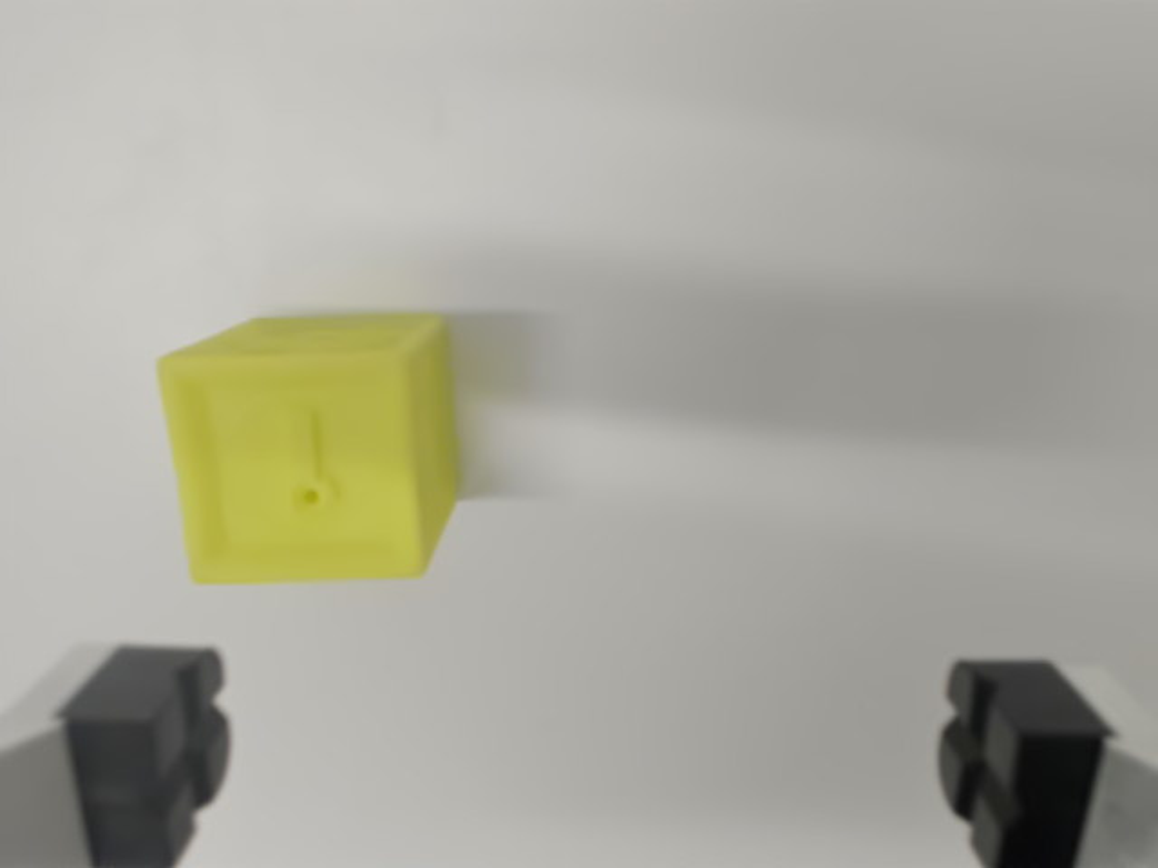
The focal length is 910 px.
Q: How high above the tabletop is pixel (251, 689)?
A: ~0.000 m
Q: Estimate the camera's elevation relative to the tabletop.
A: ~0.248 m
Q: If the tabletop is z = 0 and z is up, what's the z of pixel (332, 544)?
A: ~0.051 m
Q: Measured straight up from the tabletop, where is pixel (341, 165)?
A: ~0.000 m
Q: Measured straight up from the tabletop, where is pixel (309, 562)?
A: ~0.052 m
